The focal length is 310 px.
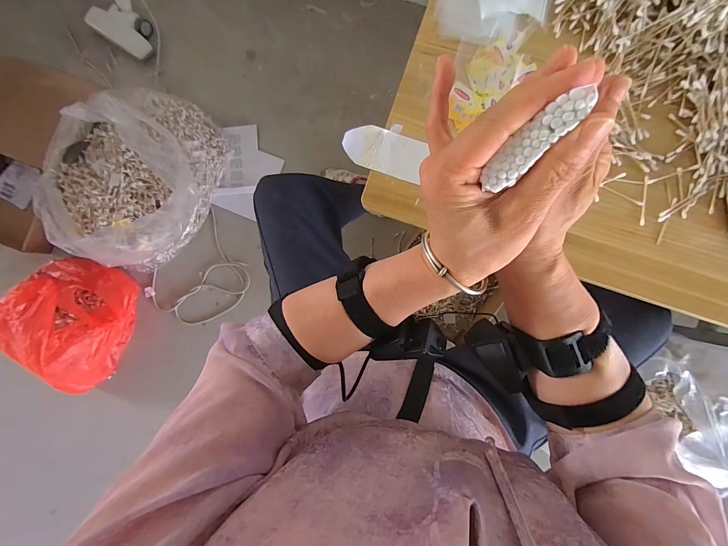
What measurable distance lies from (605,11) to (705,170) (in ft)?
0.873

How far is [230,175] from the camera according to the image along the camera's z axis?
102.8cm

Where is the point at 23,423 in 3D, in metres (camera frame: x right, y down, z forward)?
(-1.130, 0.500, 1.026)

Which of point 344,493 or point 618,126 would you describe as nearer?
point 344,493

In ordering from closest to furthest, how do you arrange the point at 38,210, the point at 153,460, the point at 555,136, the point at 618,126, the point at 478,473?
1. the point at 555,136
2. the point at 153,460
3. the point at 478,473
4. the point at 618,126
5. the point at 38,210

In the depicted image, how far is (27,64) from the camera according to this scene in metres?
1.078

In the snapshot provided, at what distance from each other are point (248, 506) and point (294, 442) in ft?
0.270

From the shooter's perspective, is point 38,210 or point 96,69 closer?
point 38,210

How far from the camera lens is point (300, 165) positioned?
3.327 ft

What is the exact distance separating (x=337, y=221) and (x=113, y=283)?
766 millimetres

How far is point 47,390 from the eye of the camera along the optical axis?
97.7 centimetres

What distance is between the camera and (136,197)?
88.6 cm

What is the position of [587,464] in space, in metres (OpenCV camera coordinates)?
(0.178, 0.153, 0.246)

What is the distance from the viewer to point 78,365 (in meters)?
0.913

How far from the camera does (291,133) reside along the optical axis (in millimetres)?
1005

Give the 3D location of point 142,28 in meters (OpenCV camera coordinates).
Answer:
(-0.719, -0.795, 1.003)

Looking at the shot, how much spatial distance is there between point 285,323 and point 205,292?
0.883 m

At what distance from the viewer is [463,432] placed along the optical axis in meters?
0.344

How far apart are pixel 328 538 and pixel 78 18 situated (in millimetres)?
1660

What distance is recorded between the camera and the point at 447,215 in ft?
0.585

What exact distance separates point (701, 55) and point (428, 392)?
59.2 cm

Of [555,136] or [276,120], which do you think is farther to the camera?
[276,120]

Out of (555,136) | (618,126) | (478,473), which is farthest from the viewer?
(618,126)
